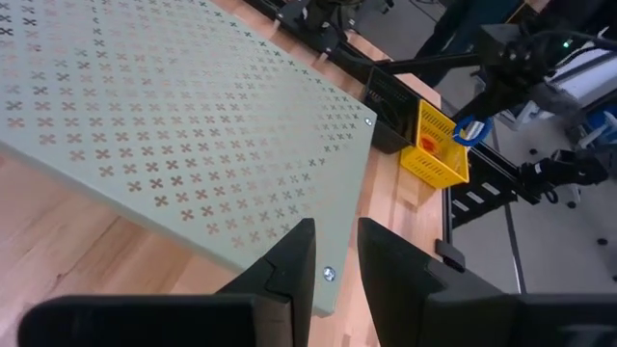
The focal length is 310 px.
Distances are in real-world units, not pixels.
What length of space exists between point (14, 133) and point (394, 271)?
19.4 cm

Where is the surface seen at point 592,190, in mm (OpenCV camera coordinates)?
(3415, 166, 3739)

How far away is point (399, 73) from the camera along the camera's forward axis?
2.008 feet

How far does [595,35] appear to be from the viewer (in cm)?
36.8

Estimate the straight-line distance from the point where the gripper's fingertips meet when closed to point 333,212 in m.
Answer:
0.121

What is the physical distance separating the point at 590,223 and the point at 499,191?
352.6 centimetres

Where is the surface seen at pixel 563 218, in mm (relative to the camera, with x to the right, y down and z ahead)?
(2429, 400, 2964)

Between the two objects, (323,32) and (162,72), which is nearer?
(162,72)

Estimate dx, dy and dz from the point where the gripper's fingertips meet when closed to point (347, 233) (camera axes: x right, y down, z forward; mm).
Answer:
(17, 22, 117)

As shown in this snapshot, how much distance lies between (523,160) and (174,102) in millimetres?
3594

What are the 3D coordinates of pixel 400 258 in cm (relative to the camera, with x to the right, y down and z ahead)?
(2.1, 1.9, 7.3)

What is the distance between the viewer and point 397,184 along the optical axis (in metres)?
0.517

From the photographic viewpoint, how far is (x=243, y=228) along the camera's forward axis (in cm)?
18.9

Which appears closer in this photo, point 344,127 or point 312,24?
point 344,127

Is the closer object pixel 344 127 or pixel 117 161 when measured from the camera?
pixel 117 161

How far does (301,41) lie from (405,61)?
20.5cm

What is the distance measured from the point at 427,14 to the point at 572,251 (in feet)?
9.863

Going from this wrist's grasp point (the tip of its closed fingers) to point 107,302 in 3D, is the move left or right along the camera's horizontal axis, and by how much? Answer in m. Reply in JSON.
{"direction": "left", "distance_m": 0.033}

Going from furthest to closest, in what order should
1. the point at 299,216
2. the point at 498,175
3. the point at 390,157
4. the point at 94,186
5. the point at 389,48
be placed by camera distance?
1. the point at 389,48
2. the point at 498,175
3. the point at 390,157
4. the point at 299,216
5. the point at 94,186

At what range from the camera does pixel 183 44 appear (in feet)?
0.813

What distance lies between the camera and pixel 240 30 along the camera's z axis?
0.968 feet

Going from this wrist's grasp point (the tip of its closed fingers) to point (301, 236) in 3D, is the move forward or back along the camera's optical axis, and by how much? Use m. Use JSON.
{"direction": "back", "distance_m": 0.021}

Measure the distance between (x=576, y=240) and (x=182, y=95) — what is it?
3.703 meters

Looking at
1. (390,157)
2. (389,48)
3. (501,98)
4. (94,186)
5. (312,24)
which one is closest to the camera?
(94,186)

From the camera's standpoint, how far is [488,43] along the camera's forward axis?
15.60 inches

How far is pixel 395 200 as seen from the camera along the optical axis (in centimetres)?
49.4

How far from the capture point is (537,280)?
85.51 inches
